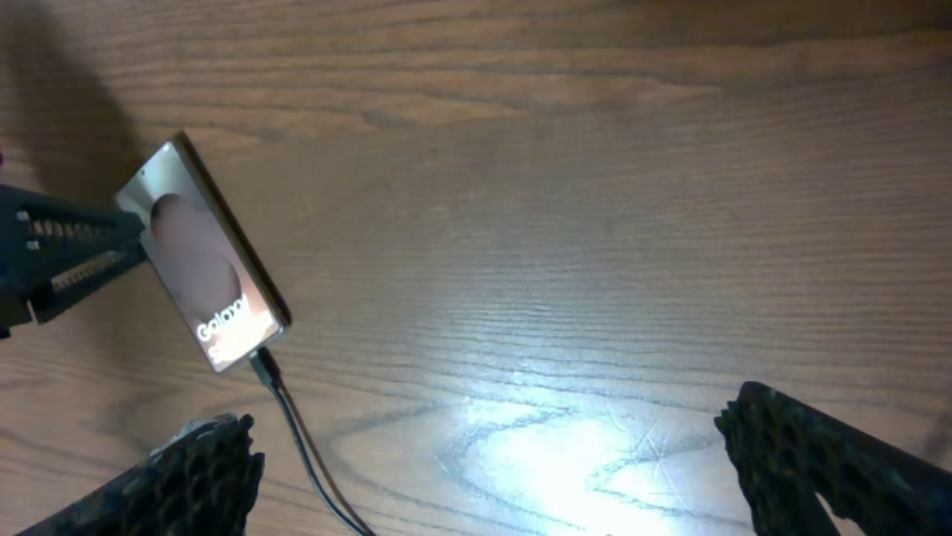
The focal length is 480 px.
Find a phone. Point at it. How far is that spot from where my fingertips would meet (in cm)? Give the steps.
Where the fingertips would meet: at (470, 443), depth ≈ 9.5 cm
Phone: at (197, 247), depth ≈ 34.9 cm
Ahead = object depth − fingertip depth = 34.9 − 9.5 = 25.4 cm
Right of the fingertips ≈ -19.9 cm
Down from the fingertips ≈ -4.8 cm
Straight-line distance = √(ahead² + right² + down²) = √(25.4² + (-19.9)² + (-4.8)²) = 32.6 cm
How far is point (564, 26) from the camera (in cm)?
27.1
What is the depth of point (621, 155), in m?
0.271
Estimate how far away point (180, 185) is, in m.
0.346
